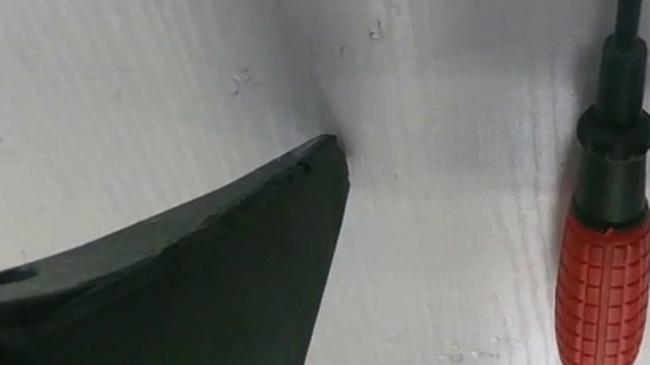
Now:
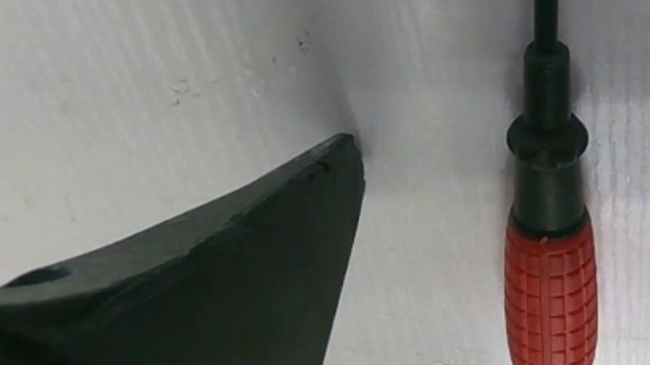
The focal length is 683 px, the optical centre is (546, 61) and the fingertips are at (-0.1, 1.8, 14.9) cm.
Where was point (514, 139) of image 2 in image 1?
[586, 132]
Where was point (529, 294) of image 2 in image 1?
[588, 284]
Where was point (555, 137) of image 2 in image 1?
[628, 131]
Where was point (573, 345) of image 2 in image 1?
[626, 334]
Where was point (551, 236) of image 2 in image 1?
[616, 227]
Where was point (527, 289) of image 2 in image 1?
[587, 280]
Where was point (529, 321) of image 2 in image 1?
[585, 311]
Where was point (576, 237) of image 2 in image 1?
[638, 229]
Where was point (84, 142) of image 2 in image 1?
[134, 132]
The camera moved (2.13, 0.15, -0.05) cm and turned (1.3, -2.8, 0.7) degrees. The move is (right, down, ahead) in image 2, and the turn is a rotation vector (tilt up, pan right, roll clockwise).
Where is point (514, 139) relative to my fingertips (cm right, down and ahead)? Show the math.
Match in image 1: (586, 132)
Lens distortion: small
Without the rotation = (586, 132) rotated by (-1.3, 2.8, -0.7) degrees = (621, 147)
Disparity in x = 621 − 514 = 107 px
Pixels from centre = 621 − 546 = 75 px
Depth = (focal length × move right − pixels from centre × move ahead) / disparity = (683 × 2.13 − 75 × (-0.05)) / 107 = (1454.79 − (-3.75)) / 107 = 1458.54 / 107 = 13.6 cm
Right of the camera = (x − centre x) × depth / focal length = (514 − 546) × 13.6 / 683 = -0.6 cm
Down from the camera = (y − centre y) × depth / focal length = (139 − 61) × 13.6 / 683 = 1.6 cm
From the fingertips = (right, down, depth) − fingertips = (-0.6, 1.6, 13.6) − (-0.1, 1.8, 14.9) = (-0.5, -0.2, -1.3) cm
Would closing now pinch that exact spot? maybe
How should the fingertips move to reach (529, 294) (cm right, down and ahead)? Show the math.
Match in image 1: (588, 284)
Lens distortion: small
Without the rotation = (588, 284) rotated by (-1.3, 2.8, -0.7) degrees = (625, 302)
Disparity in x = 625 − 529 = 96 px
Pixels from centre = 625 − 546 = 79 px
Depth = (focal length × move right − pixels from centre × move ahead) / disparity = (683 × 2.13 − 79 × (-0.05)) / 96 = (1454.79 − (-3.95)) / 96 = 1458.74 / 96 = 15.2 cm
Right of the camera = (x − centre x) × depth / focal length = (529 − 546) × 15.2 / 683 = -0.4 cm
Down from the camera = (y − centre y) × depth / focal length = (294 − 61) × 15.2 / 683 = 5.2 cm
From the fingertips = (right, down, depth) − fingertips = (-0.4, 5.2, 15.2) − (-0.1, 1.8, 14.9) = (-0.3, 3.4, 0.3) cm
Would closing now pinch that exact spot? no
